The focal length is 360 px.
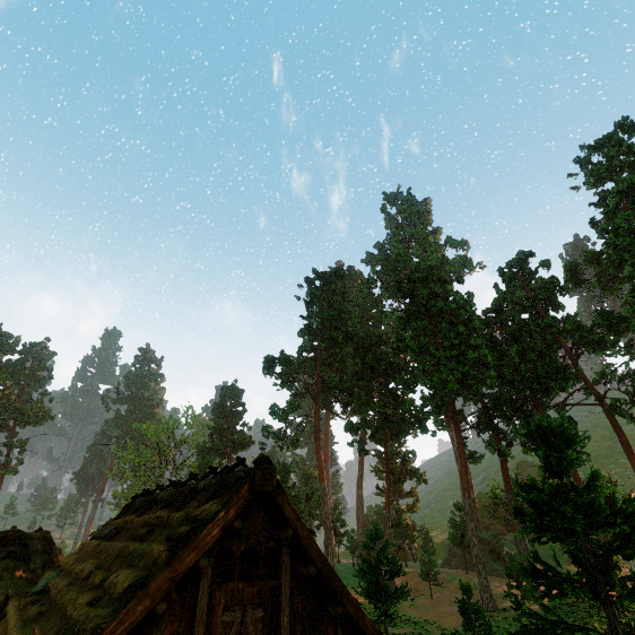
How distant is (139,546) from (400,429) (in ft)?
94.6

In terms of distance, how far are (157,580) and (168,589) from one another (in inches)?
11.4

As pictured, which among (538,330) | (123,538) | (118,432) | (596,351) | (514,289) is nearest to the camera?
(123,538)

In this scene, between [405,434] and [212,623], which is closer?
[212,623]

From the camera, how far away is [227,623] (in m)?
7.50

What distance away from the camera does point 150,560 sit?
23.8 ft

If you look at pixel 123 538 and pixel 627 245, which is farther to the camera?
pixel 627 245

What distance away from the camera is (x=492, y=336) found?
120 feet

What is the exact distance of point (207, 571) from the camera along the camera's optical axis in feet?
24.7

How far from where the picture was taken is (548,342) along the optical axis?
35.4m

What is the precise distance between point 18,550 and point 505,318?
38.9m

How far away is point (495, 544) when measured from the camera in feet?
125

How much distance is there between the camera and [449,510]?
66.4m

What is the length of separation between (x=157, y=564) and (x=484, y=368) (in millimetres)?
29160

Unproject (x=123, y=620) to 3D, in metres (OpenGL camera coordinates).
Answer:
(-3.42, -5.36, -6.04)

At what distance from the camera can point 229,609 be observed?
7639 millimetres

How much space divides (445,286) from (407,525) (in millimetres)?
27228

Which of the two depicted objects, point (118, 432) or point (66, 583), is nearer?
point (66, 583)

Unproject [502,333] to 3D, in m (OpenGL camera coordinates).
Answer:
(17.53, -1.66, -35.13)

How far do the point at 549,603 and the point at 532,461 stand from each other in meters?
38.9

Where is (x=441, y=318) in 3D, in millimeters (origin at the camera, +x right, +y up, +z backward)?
(12614, -166, -37576)

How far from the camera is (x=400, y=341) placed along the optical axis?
34.4 meters

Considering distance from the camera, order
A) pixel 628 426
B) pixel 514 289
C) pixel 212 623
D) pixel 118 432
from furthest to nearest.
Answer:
pixel 118 432 → pixel 628 426 → pixel 514 289 → pixel 212 623
